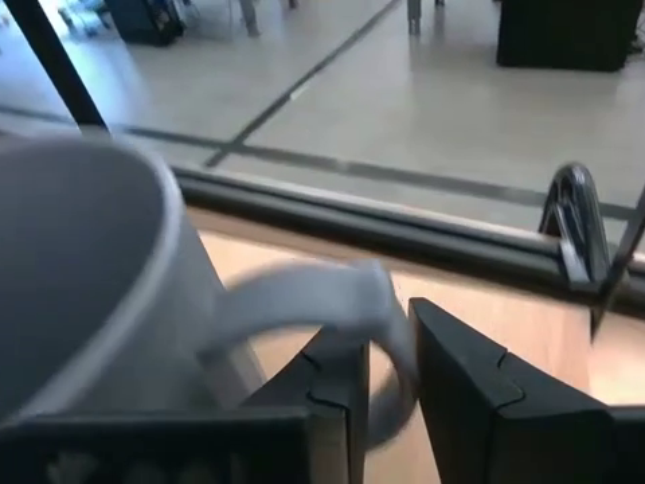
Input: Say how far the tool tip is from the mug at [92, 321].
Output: approx. 81 millimeters
